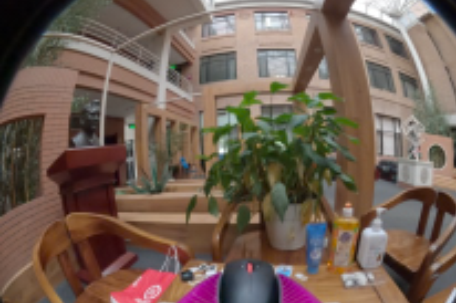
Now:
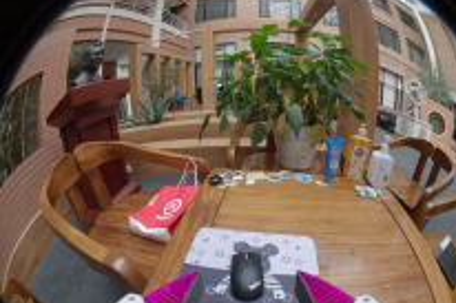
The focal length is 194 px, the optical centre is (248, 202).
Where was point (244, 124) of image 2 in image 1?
[233, 204]
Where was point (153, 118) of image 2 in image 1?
[155, 186]
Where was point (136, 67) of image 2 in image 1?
[141, 129]
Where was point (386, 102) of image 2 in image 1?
[386, 151]
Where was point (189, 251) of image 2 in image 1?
out of view
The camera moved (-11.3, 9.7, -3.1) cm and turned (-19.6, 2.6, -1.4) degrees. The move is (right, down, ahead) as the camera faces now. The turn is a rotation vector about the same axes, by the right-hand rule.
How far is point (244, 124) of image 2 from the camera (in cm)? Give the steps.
Same point in image 1: (233, 204)
Lens distortion: too large to triangulate
Estimated depth ~ 112.3 cm
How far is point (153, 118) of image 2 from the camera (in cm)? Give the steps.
Same point in image 1: (155, 186)
Lens distortion: too large to triangulate
Estimated depth ~ 254.7 cm
